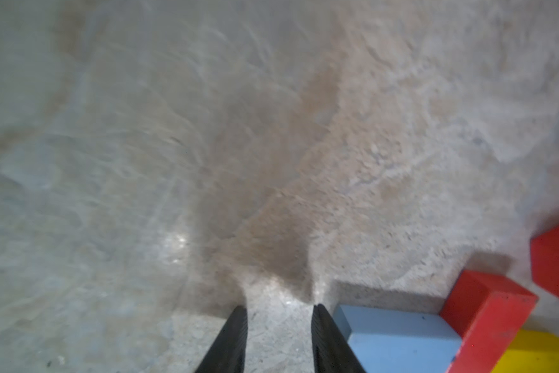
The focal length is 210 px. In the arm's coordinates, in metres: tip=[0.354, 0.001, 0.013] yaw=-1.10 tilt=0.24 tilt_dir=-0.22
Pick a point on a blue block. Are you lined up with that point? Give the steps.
Blue block: at (396, 341)
Spot straight below the gripper: (280, 310)
Gap right in the picture ≈ 0.050 m
Gap up in the picture ≈ -0.011 m
Picture right, in the arm's axes = (cos(yaw), sin(yaw)) = (cos(-1.10), sin(-1.10)) = (0.454, -0.891)
Picture up, in the arm's axes = (-sin(yaw), cos(yaw)) = (0.891, 0.454)
Move = gap right × picture right + gap up × picture up = 0.050 × (0.454, -0.891) + (-0.011) × (0.891, 0.454) = (0.013, -0.050) m
Goal = tip + move = (0.354, 0.001) + (0.013, -0.050) = (0.367, -0.049) m
Length of the move = √(0.013² + (-0.050)²) = 0.052 m
Lined up (within 0.02 m)? 0.052 ≥ 0.02, so no
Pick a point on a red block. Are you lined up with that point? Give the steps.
Red block: at (487, 308)
Spot straight below the gripper: (280, 310)
Gap right in the picture ≈ 0.093 m
Gap up in the picture ≈ 0.001 m
Picture right, in the arm's axes = (cos(yaw), sin(yaw)) = (cos(-1.10), sin(-1.10)) = (0.454, -0.891)
Picture up, in the arm's axes = (-sin(yaw), cos(yaw)) = (0.891, 0.454)
Move = gap right × picture right + gap up × picture up = 0.093 × (0.454, -0.891) + 0.001 × (0.891, 0.454) = (0.043, -0.082) m
Goal = tip + move = (0.354, 0.001) + (0.043, -0.082) = (0.397, -0.081) m
Length of the move = √(0.043² + (-0.082)²) = 0.093 m
Lined up (within 0.02 m)? 0.093 ≥ 0.02, so no
